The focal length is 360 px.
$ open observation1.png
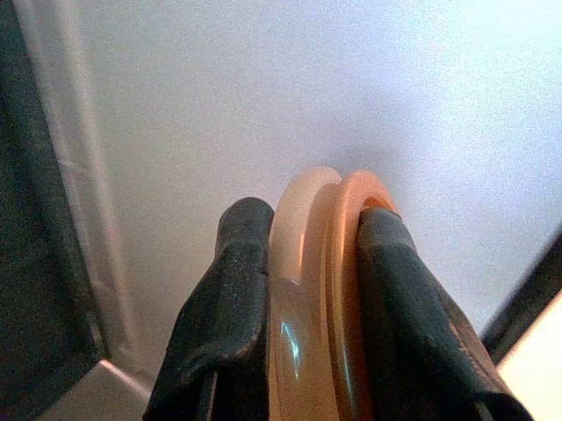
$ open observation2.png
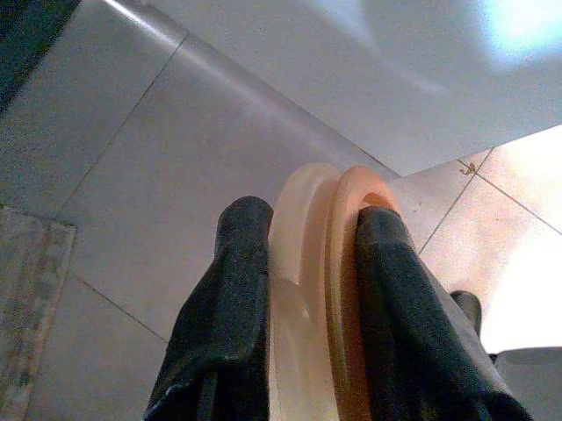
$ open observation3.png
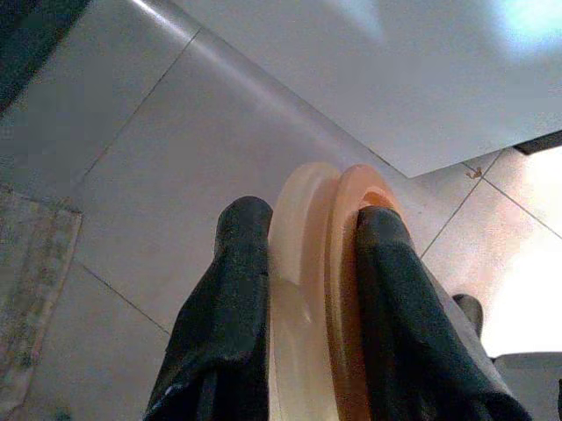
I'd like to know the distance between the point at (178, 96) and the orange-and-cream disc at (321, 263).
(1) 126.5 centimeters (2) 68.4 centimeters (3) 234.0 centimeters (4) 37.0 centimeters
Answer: 2
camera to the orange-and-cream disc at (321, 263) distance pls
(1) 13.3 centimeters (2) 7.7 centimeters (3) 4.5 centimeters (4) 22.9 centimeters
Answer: 2
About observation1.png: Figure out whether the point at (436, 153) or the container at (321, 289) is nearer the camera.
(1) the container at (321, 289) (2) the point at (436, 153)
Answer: 1
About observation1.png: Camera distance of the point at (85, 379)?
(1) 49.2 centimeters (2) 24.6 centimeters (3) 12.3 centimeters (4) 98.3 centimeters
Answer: 4
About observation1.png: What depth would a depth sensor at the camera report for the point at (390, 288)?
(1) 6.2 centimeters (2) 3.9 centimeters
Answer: 1
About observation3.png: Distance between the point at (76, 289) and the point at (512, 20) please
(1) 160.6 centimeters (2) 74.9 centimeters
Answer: 2
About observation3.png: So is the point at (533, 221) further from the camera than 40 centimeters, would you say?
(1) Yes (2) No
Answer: 1
